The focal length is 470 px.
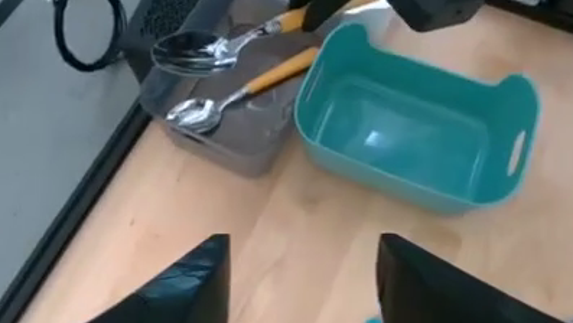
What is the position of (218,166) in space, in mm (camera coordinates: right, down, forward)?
(-73, 6, 493)

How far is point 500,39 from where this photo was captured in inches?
22.02

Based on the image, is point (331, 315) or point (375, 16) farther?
point (375, 16)

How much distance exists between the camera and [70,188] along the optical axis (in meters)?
1.373

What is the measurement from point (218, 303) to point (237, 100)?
441mm

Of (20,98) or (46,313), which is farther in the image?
(20,98)

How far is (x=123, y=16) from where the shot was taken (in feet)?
4.917

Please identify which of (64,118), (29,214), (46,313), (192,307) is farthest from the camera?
(64,118)

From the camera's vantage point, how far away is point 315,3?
325 mm

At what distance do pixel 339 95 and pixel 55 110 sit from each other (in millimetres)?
1261

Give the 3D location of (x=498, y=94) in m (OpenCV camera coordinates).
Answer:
(0.207, -0.065, 0.474)

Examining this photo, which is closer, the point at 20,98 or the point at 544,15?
the point at 544,15

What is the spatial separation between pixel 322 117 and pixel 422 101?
110 millimetres

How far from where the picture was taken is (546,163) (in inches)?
19.56

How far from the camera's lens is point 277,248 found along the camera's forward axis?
18.09 inches

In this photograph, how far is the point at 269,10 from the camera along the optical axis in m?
0.546

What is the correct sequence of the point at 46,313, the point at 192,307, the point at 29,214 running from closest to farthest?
the point at 192,307 < the point at 46,313 < the point at 29,214

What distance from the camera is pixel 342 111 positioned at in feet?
1.690

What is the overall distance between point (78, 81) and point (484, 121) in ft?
4.527

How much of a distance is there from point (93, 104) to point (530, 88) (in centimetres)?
135.4

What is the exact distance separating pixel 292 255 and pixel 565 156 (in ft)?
0.993

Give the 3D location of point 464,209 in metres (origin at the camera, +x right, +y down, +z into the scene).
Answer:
(0.156, 0.043, 0.420)

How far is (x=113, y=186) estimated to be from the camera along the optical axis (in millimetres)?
483
